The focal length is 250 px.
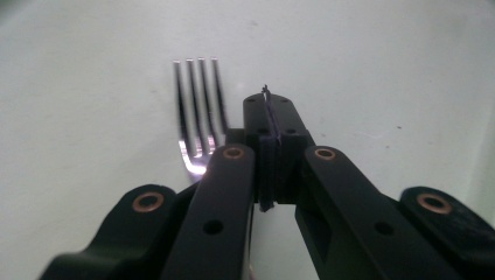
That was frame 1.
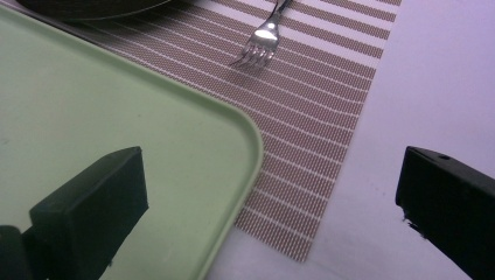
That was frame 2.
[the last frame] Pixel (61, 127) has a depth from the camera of 17.7 cm.
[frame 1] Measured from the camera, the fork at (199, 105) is 12.3 cm away.
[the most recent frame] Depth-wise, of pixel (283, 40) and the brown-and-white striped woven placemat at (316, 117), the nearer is the brown-and-white striped woven placemat at (316, 117).
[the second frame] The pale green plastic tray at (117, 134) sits 17.3 cm from the camera.
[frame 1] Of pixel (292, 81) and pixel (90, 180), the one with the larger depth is pixel (292, 81).
